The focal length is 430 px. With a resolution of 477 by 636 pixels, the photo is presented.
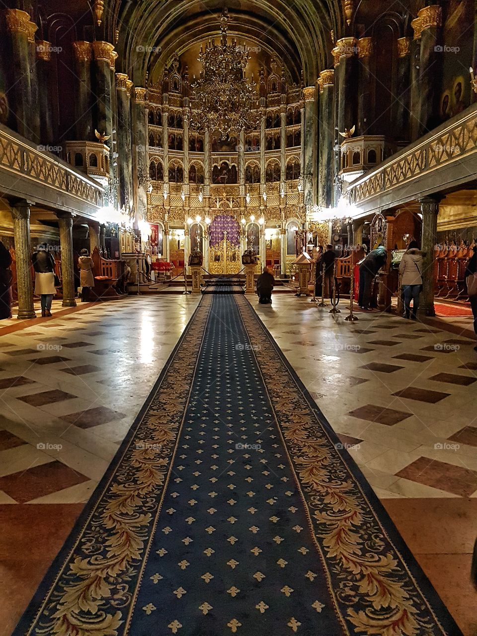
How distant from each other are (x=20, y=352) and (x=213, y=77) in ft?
52.7

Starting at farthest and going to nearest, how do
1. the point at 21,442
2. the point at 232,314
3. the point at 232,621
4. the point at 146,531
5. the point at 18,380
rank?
1. the point at 232,314
2. the point at 18,380
3. the point at 21,442
4. the point at 146,531
5. the point at 232,621

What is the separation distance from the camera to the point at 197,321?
8992 mm

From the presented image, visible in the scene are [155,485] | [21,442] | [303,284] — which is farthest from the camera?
[303,284]

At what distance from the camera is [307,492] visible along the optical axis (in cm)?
235

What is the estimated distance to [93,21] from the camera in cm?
1714

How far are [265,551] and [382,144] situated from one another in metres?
17.0

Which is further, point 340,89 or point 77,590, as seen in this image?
point 340,89

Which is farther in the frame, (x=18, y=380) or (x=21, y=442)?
(x=18, y=380)

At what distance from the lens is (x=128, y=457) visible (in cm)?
278

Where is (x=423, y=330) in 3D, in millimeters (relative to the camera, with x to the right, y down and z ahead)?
(3321, 228, 7785)

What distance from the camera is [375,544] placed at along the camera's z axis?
1915 millimetres

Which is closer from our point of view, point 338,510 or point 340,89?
point 338,510

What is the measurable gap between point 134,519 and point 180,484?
0.38 m

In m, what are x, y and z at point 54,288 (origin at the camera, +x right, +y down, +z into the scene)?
(-4.27, -0.69, 10.05)

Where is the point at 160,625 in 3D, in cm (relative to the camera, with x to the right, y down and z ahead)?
(-27, 106, 149)

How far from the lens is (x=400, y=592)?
5.37ft

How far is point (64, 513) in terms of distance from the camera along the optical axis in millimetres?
2170

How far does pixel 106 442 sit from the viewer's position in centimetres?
303

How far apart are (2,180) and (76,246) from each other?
29.9 feet

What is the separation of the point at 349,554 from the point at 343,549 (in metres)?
0.04

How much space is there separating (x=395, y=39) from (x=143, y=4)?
1300 centimetres

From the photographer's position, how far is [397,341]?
22.3 ft
